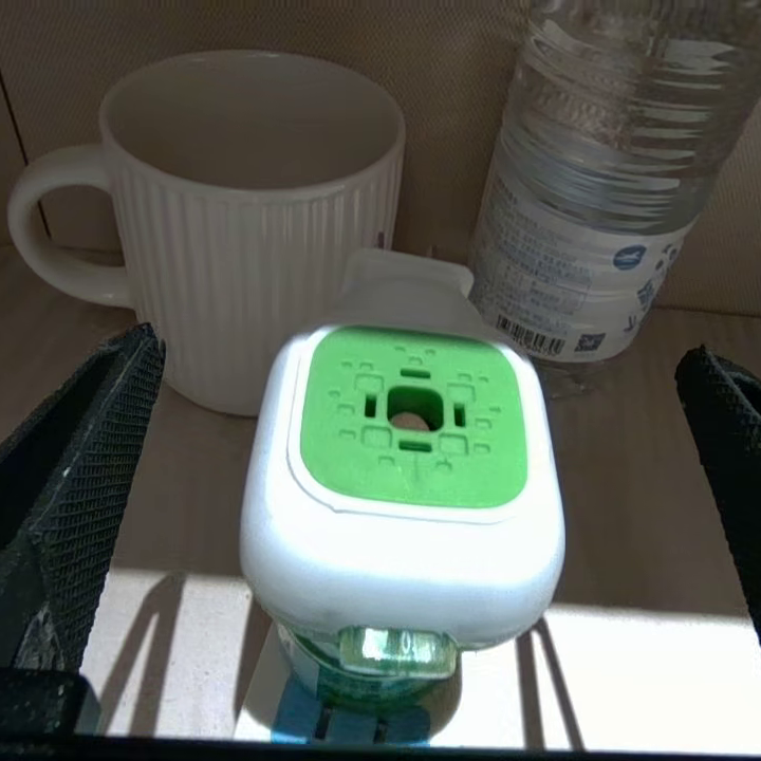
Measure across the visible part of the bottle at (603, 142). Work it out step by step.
Actual size ≈ 6.8 cm
Opposite edges: (509, 92), (707, 198)
Apparent size = √((707 − 509)² + (198 − 92)²) = 225 px
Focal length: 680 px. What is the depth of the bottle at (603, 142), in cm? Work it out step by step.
Depth = focal length × actual size ÷ apparent size = 680 × 6.8 ÷ 225 = 20.6 cm
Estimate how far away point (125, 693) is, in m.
0.189
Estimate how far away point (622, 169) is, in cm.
19.4
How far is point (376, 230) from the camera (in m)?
0.218
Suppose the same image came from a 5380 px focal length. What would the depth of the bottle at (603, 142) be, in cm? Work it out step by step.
Depth = focal length × actual size ÷ apparent size = 5380 × 6.8 ÷ 225 = 162.6 cm
